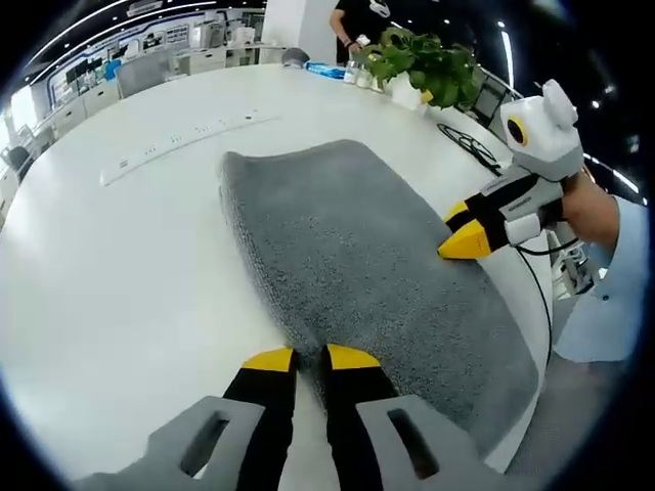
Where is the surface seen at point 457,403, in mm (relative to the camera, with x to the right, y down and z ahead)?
(92, 103, 94)

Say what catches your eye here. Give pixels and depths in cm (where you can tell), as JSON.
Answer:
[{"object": "white table", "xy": [122, 265]}, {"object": "potted plant", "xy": [425, 61]}, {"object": "white power strip", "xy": [185, 143], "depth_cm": 22.4}, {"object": "grey towel", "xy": [358, 255], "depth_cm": 14.6}]

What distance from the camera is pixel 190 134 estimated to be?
0.239m

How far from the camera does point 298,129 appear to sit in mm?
282

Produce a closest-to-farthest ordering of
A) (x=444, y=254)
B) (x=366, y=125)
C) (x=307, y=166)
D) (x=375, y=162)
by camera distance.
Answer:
1. (x=444, y=254)
2. (x=307, y=166)
3. (x=375, y=162)
4. (x=366, y=125)

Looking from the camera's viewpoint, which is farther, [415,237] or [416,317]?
[415,237]

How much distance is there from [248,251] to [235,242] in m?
0.026

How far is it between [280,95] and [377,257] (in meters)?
0.421

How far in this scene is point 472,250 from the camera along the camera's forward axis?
0.475 ft

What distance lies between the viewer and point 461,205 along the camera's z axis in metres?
0.183

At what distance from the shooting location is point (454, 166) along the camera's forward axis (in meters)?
0.344

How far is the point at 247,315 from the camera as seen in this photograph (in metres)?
0.127

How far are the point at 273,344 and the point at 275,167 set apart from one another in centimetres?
14.0

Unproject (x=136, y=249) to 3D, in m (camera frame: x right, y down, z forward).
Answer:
(-0.152, 0.000, 0.133)

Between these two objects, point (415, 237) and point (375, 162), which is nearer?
point (415, 237)

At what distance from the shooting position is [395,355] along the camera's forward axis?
0.112 meters

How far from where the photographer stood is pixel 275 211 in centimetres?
15.1

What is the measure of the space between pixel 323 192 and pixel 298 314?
0.099 metres
